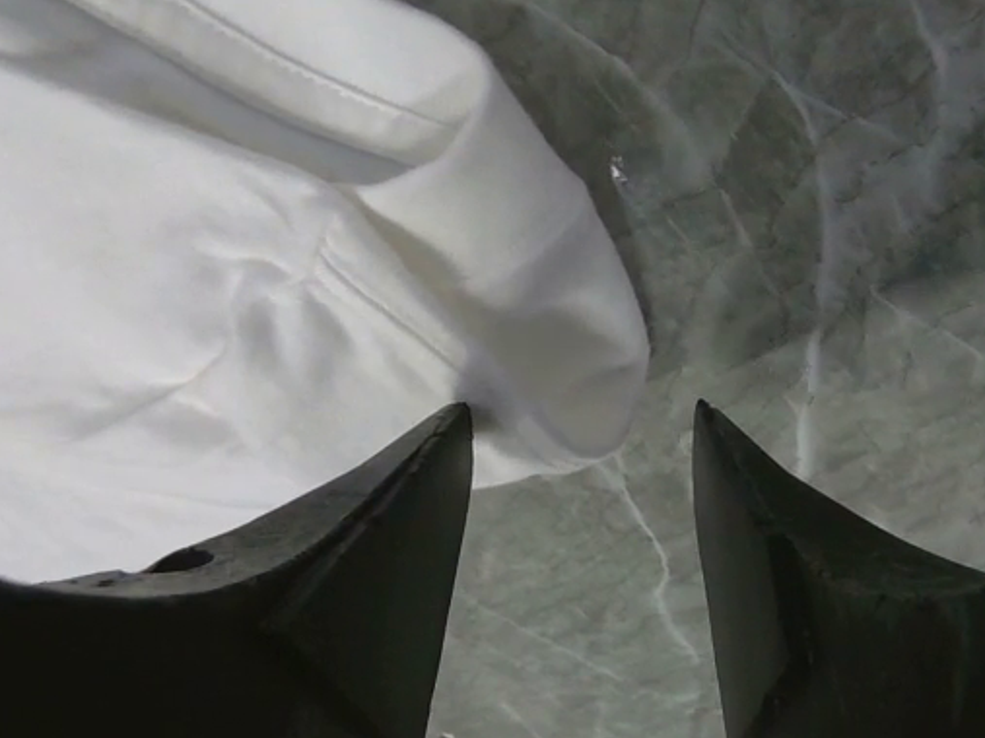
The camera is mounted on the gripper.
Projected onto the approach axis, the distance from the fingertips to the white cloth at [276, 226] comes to 1.7 cm.
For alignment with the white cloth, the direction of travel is left.
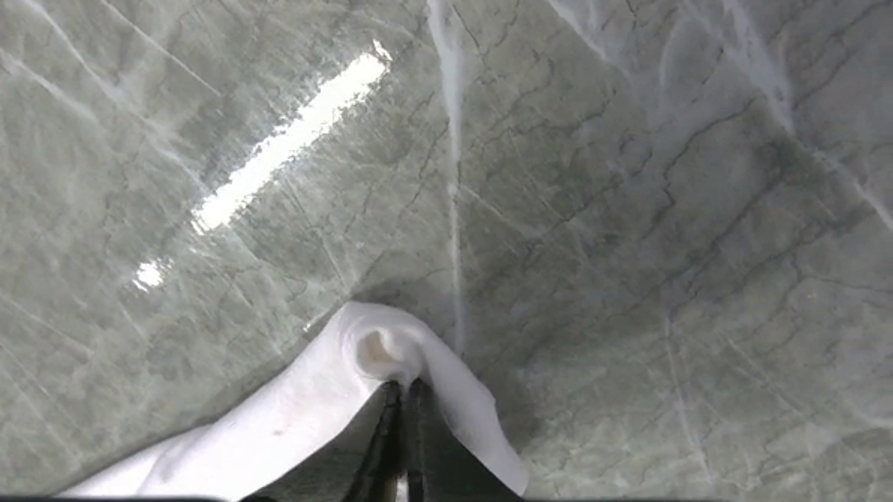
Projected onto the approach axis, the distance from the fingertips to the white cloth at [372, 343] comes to 0.7 cm.
